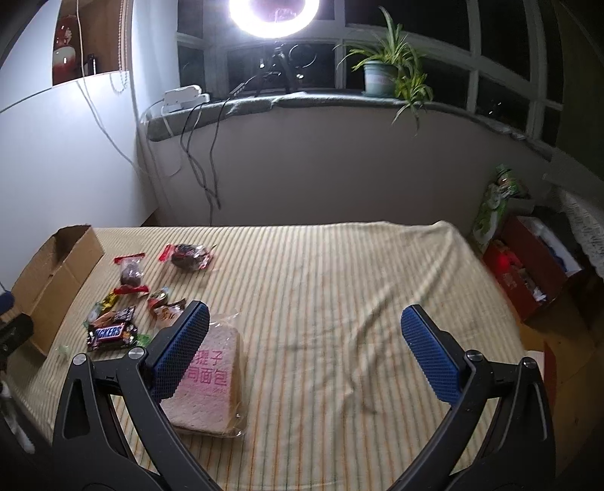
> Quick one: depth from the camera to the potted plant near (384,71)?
0.484 m
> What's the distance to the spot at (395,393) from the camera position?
0.162 m
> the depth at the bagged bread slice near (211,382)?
0.143 m
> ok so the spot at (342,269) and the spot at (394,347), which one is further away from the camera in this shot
the spot at (342,269)
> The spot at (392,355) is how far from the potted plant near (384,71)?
0.648 m
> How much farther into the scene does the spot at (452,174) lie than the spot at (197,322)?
0.510 m
